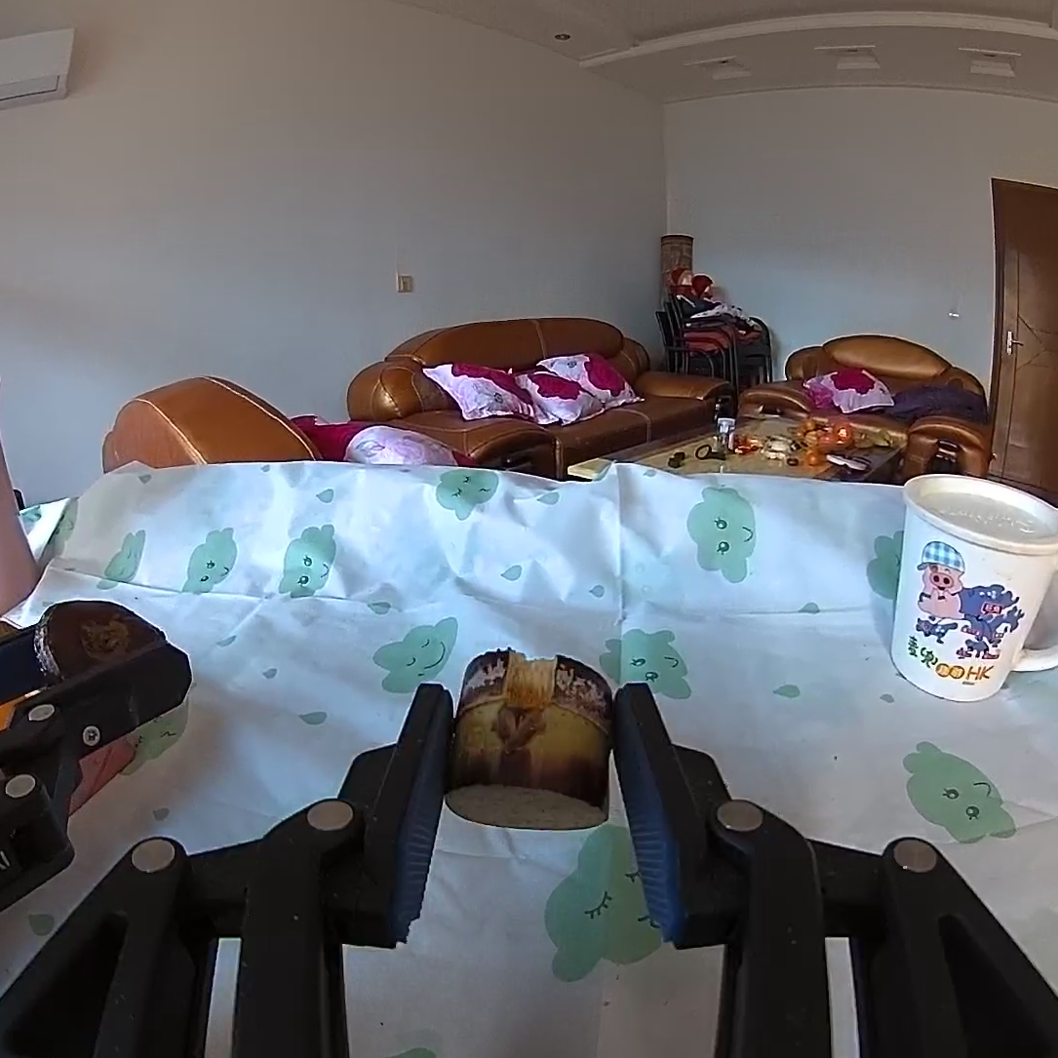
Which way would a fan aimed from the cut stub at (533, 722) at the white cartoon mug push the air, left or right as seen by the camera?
right
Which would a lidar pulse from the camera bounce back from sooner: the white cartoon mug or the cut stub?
the cut stub
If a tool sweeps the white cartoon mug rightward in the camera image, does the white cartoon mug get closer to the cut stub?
no
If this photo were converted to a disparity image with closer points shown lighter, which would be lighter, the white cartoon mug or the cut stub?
the cut stub
